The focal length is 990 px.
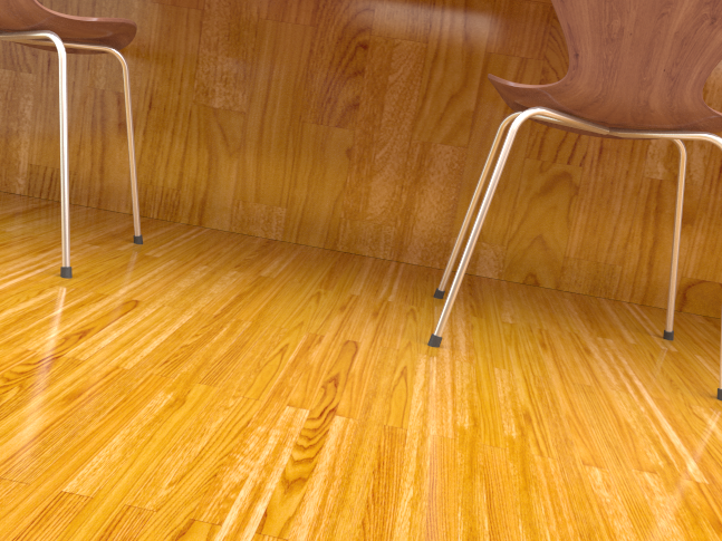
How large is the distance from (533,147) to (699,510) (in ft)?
3.82

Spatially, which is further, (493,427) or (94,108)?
(94,108)

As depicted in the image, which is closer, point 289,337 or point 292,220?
point 289,337

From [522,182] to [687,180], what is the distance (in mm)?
322

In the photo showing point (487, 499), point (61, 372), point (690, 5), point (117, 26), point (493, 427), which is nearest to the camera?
point (487, 499)

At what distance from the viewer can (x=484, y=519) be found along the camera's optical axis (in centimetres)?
87

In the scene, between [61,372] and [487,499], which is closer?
[487,499]

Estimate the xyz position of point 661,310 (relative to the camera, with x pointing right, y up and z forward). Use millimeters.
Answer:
(605, -82, 2048)

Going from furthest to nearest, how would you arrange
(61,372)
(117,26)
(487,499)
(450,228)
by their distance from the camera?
(450,228)
(117,26)
(61,372)
(487,499)

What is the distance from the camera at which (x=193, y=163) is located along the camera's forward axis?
6.91 feet

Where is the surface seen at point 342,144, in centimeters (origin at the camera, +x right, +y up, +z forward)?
(-4, 26, 207)

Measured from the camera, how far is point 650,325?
73.8 inches

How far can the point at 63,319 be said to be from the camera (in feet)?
4.11

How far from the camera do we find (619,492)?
994mm

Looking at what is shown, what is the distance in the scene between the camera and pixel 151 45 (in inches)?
81.7

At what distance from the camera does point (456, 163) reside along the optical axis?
2.06 m

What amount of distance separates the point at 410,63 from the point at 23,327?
110 centimetres

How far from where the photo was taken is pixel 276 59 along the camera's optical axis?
6.74 feet

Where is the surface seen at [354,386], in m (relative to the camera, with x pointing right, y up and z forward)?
(-0.01, -0.14, 1.18)

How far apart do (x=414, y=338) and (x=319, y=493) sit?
2.06 ft

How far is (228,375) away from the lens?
1143 mm

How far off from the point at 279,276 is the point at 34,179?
0.73 m

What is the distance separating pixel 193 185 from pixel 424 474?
1297mm
